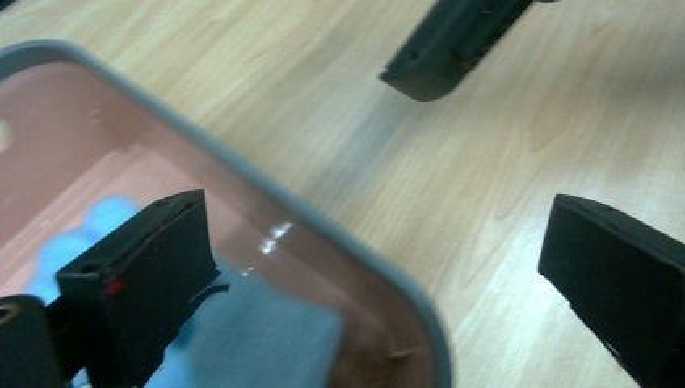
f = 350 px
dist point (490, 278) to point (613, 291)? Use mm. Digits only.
138
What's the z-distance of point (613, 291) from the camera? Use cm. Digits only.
7.1
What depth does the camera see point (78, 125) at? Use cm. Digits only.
22.4
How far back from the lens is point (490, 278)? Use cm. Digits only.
20.3
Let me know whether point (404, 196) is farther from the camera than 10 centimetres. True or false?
true
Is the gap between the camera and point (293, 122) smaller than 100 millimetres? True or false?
false
